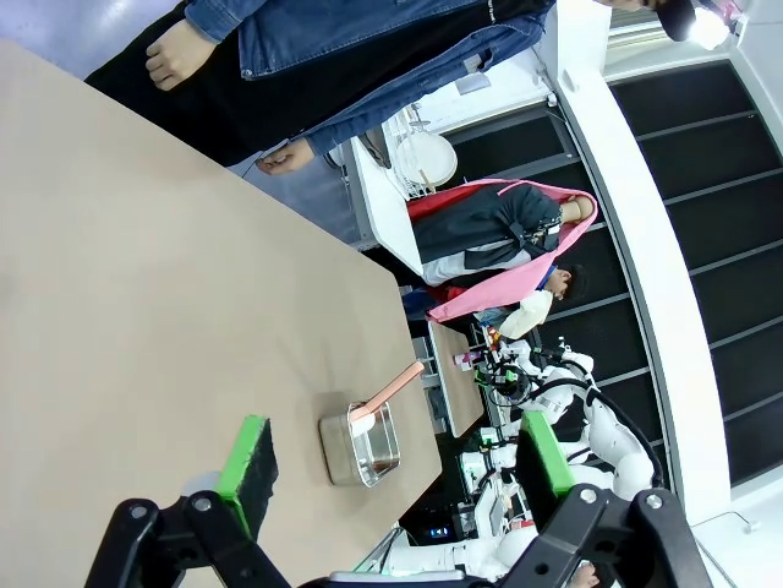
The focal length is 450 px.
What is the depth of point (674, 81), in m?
4.26
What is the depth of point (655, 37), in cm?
403.4
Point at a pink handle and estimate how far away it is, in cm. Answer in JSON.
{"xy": [417, 366], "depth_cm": 65.6}
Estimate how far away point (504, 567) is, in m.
0.90
